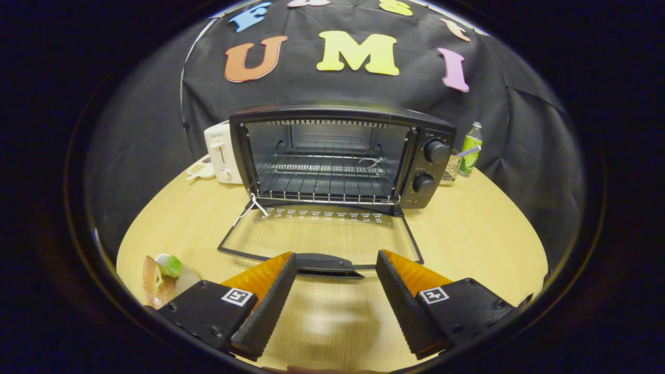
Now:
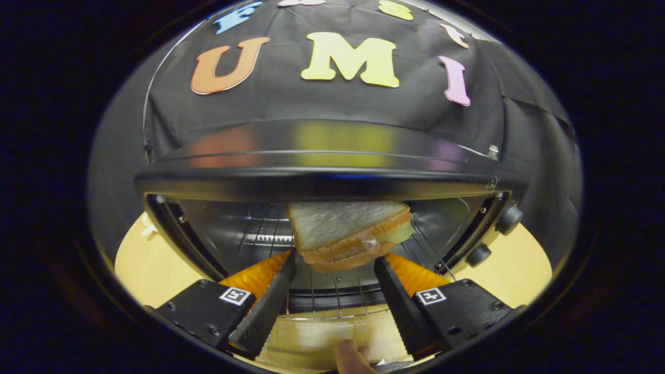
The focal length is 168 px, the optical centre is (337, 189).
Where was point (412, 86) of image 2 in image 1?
[411, 74]
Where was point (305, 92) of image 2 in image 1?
[320, 79]
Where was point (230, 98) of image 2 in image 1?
[259, 85]
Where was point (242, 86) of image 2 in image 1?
[269, 76]
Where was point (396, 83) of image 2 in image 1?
[396, 72]
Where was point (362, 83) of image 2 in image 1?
[367, 72]
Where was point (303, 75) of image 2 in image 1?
[318, 67]
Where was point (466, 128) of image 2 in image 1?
[468, 113]
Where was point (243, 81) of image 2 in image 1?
[270, 72]
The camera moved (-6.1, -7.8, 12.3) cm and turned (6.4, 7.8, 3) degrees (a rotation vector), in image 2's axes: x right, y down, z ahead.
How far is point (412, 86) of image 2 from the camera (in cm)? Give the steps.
Match in image 1: (411, 74)
Lens distortion: too large to triangulate
Estimated depth ≈ 44.2 cm
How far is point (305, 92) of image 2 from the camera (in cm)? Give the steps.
Match in image 1: (320, 79)
Lens distortion: too large to triangulate
Estimated depth ≈ 42.5 cm
